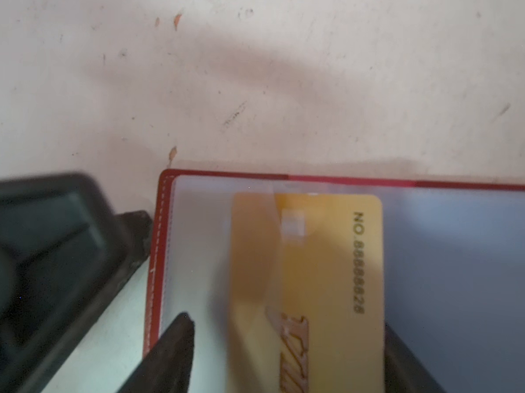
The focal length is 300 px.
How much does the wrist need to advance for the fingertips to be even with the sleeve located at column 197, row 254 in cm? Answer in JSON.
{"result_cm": 3.3}
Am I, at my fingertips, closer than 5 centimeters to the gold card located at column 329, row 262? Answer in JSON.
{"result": true}
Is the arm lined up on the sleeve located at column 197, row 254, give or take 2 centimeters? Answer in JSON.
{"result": false}
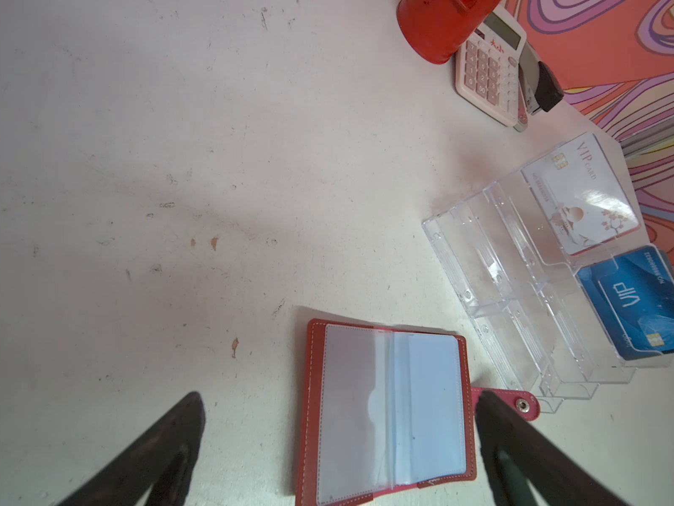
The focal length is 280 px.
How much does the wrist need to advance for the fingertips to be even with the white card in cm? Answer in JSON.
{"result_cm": 17.6}
